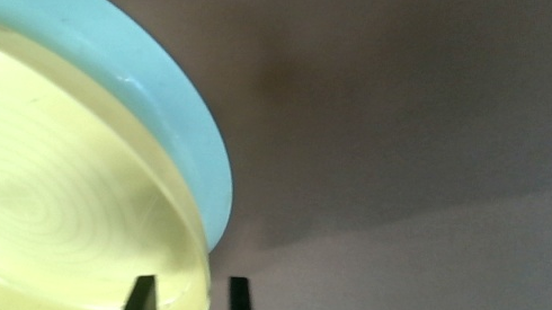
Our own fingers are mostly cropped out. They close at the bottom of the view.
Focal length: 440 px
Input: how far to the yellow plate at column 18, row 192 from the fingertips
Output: 8.4 cm.
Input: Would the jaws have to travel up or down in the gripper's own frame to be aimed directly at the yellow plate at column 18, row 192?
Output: Up.
